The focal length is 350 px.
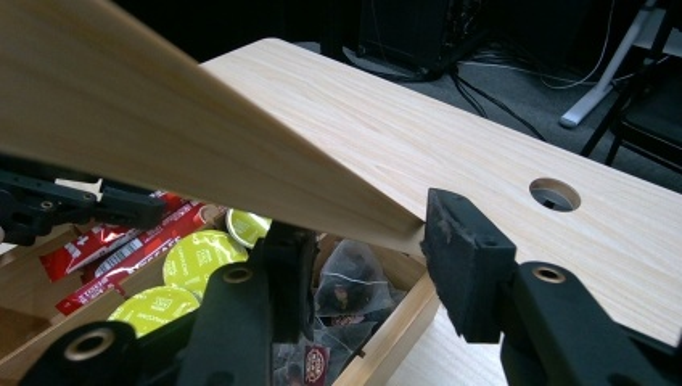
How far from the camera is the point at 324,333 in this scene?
0.200 m

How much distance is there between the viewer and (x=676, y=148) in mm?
767

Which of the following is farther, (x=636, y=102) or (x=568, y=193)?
(x=636, y=102)

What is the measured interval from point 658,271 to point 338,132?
1.125 ft

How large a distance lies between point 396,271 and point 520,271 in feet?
0.577

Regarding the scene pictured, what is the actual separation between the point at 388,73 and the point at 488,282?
6.069 ft

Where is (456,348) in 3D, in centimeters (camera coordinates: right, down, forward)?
(8.6, 11.4, 25.6)

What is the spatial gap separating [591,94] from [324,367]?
1937mm

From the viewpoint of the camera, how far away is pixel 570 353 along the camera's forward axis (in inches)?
1.95

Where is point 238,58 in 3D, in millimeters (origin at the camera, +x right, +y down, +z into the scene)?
(-172, -232, 595)

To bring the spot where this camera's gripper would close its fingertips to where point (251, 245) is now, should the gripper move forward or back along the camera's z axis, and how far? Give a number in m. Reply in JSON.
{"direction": "forward", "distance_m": 0.120}

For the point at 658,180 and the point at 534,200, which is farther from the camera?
the point at 658,180

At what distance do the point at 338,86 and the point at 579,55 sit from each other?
176.4cm

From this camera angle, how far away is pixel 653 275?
29.5 cm

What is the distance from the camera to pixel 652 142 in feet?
2.641

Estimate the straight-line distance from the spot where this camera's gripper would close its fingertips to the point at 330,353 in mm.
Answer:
111

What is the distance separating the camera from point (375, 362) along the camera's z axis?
0.586ft

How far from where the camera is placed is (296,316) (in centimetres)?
7.7

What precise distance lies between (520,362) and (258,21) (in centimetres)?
158.1

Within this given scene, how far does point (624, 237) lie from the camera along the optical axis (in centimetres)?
32.4

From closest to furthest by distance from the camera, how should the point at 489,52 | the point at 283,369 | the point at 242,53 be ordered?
the point at 283,369, the point at 242,53, the point at 489,52

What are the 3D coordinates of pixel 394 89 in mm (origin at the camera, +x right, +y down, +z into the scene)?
(82, -156, 518)

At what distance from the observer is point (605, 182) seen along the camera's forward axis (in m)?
0.374

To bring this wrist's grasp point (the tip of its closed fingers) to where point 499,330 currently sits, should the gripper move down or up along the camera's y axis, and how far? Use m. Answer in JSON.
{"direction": "down", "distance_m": 0.022}

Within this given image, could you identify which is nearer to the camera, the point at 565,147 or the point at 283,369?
the point at 283,369

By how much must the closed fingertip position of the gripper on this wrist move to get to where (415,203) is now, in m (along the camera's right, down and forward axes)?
(0.069, 0.001, 0.245)

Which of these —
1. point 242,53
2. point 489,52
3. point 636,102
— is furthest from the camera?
point 489,52
